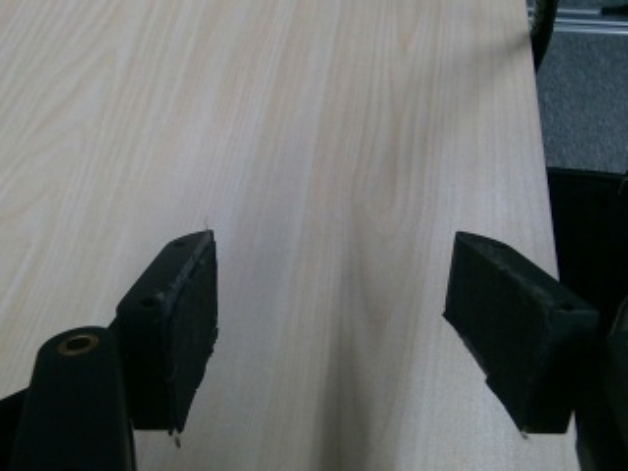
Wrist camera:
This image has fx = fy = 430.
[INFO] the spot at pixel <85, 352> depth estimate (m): 0.065
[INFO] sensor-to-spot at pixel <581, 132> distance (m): 0.991
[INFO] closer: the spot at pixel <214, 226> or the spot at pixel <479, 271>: spot at pixel <479, 271>
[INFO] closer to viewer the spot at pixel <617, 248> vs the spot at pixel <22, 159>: spot at pixel <22, 159>
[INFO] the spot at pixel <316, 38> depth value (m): 0.246
